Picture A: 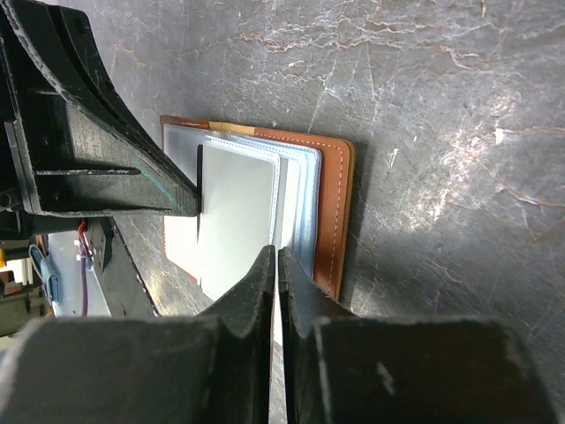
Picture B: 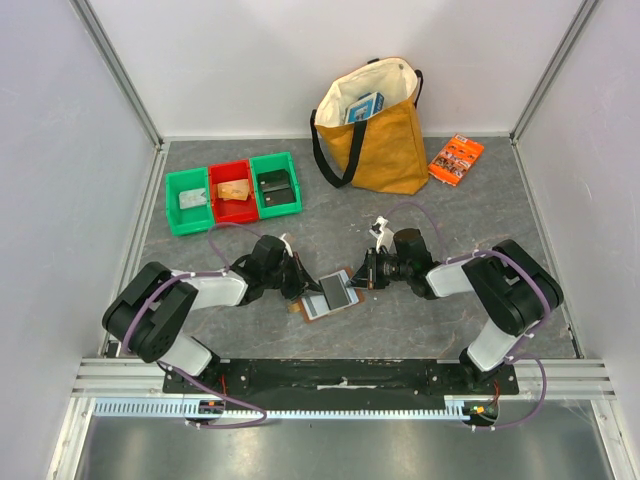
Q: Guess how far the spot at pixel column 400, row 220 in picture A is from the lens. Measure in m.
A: 0.121
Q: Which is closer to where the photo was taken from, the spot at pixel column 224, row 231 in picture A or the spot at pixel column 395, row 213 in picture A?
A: spot at pixel column 395, row 213 in picture A
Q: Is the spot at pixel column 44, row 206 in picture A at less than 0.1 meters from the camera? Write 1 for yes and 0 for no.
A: 0
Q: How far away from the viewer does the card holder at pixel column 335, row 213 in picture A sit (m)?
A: 0.132
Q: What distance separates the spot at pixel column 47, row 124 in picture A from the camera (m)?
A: 0.170
